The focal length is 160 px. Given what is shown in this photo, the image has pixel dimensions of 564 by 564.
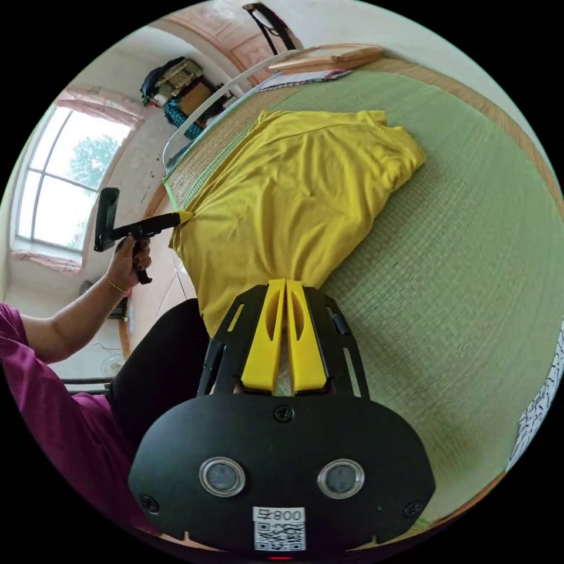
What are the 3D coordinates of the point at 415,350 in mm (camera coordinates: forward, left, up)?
(131, -137, -67)

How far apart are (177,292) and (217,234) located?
1315mm

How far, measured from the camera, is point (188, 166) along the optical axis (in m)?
0.418

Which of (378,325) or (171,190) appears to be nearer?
(378,325)

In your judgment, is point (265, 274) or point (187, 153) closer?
point (265, 274)

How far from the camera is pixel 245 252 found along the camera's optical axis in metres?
0.217

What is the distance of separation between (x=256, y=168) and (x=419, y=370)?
1.179 feet

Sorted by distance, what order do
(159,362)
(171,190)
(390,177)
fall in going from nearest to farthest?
(390,177), (159,362), (171,190)

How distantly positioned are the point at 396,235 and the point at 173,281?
64.78 inches

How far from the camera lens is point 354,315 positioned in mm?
167

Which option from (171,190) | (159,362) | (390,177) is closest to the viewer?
(390,177)

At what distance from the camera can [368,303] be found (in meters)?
0.163

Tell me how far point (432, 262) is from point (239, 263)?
9.31 inches

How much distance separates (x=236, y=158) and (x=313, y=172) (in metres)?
0.181

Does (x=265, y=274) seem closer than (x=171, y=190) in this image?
Yes

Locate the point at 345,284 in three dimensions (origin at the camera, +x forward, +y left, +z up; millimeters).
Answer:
(177, -68, 2)

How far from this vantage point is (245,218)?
227 mm

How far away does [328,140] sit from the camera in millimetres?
187

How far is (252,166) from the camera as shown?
0.240 m

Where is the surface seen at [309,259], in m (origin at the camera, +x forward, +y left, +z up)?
(0.183, -0.029, 0.029)

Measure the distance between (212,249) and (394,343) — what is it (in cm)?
27.4

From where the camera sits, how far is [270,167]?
22.3cm

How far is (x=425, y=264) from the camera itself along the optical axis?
0.459 feet
